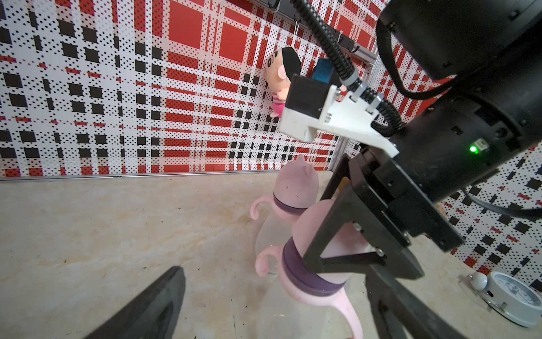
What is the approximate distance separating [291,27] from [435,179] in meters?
0.59

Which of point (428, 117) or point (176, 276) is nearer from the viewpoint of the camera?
point (176, 276)

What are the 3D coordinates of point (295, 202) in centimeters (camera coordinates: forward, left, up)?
(27.2, -3.1, -4.6)

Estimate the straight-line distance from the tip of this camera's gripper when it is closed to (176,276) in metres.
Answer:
0.05

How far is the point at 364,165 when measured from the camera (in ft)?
0.45

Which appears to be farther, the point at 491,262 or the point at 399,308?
the point at 491,262

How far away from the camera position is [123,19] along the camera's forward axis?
1.236 feet

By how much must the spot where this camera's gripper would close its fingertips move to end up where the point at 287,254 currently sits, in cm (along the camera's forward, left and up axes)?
(9.7, -1.4, -3.1)

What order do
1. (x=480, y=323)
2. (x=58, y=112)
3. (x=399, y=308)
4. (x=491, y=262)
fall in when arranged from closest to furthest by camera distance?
(x=399, y=308), (x=480, y=323), (x=58, y=112), (x=491, y=262)

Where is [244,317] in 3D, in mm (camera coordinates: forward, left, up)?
(258, 39, -189)

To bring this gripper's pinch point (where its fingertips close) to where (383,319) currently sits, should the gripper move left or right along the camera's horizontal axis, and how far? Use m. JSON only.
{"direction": "right", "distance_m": 0.047}

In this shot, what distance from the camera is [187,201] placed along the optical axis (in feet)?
1.43

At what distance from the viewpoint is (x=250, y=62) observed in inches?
21.41

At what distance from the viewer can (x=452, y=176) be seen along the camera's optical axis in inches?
4.60

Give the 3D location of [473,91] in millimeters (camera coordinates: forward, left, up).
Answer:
(118, -123, 44)

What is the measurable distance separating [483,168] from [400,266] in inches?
2.87

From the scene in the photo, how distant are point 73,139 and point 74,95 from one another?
0.308 feet

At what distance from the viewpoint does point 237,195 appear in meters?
0.51

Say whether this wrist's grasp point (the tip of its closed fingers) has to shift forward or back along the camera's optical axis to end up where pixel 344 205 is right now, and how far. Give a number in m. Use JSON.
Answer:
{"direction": "forward", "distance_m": 0.029}

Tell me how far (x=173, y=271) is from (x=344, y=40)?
0.74 meters

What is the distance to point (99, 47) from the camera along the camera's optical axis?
37.8 cm

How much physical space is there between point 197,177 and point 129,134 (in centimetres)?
18.8

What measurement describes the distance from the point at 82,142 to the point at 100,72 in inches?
6.19

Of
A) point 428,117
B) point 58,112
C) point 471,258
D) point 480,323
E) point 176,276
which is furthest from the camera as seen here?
point 471,258

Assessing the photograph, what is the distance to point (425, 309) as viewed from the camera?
64mm

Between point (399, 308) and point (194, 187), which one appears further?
point (194, 187)

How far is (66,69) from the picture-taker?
0.37 m
